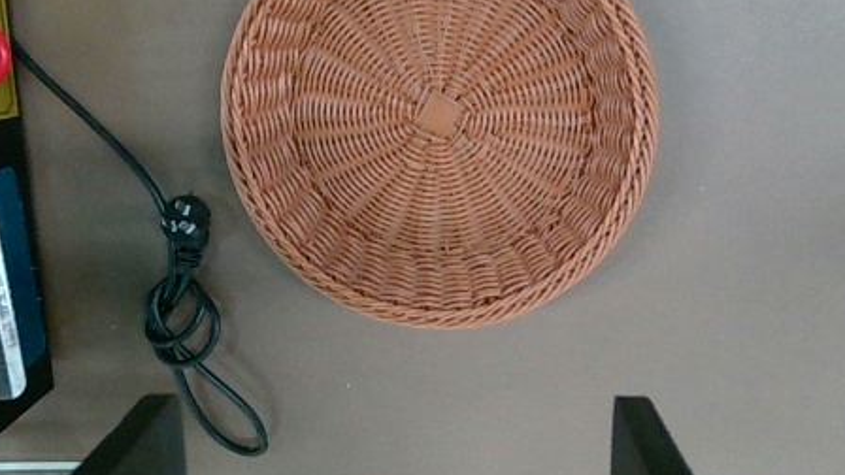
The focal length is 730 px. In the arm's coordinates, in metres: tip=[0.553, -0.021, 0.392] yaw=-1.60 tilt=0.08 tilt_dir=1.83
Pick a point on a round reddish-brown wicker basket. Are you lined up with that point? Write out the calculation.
Round reddish-brown wicker basket: pixel (442, 97)
Spot straight below the gripper: (478, 148)
Error right in the image ~ -0.025 m
Error up in the image ~ 0.038 m
Image right, in the arm's axes = (cos(yaw), sin(yaw)) = (cos(-1.60), sin(-1.60)) = (-0.029, -1.000)
Image up, in the arm's axes = (-sin(yaw), cos(yaw)) = (1.000, -0.029)
Move = error right * image right + error up * image up = -0.025 * (-0.029, -1.000) + 0.038 * (1.000, -0.029) = (0.039, 0.024) m
New position = tip + move = (0.553, -0.021) + (0.039, 0.024) = (0.592, 0.003) m
Distance to move = sqrt(0.039**2 + 0.024**2) = 0.046 m
Lined up (within 0.02 m)? 0.046 >= 0.02, so no
